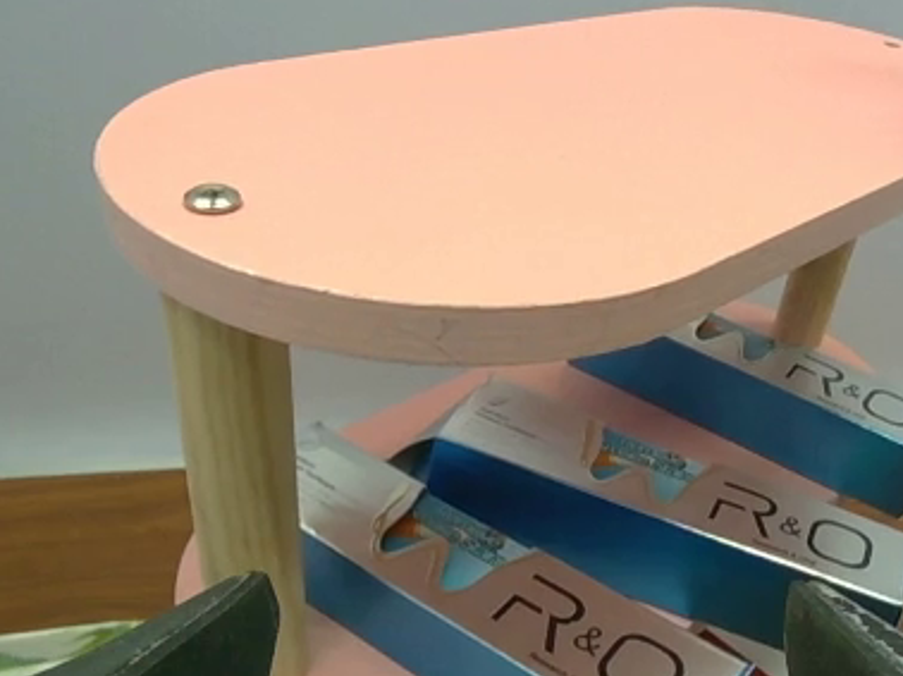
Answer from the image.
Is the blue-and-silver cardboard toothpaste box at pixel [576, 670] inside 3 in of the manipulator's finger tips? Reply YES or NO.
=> NO
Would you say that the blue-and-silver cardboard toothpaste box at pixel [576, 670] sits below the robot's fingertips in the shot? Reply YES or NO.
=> YES
